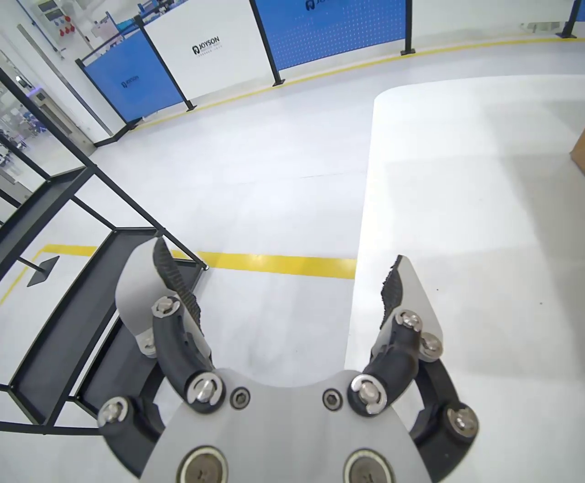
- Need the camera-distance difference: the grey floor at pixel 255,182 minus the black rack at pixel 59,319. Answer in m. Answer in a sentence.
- Compared with the black rack at pixel 59,319, the grey floor at pixel 255,182 is farther from the lens by 0.69 metres.
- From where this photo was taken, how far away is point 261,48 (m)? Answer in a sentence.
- Point 261,48 appears at a camera distance of 2.27 metres.
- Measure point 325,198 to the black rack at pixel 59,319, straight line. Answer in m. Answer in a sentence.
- The Euclidean distance from point 325,198 to the black rack at pixel 59,319 measures 1.31 metres.
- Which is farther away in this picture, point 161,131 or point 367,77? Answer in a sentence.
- From the camera's viewpoint, the farther of point 161,131 and point 367,77 is point 161,131.
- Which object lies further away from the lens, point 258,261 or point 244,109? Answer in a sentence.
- Seen from the camera, of point 258,261 and point 244,109 the further one is point 244,109.
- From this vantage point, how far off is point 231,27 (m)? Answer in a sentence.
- The depth of point 231,27 is 2.17 metres.
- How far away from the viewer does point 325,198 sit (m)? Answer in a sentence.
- The z-distance from the camera to point 325,198 is 1.21 metres.
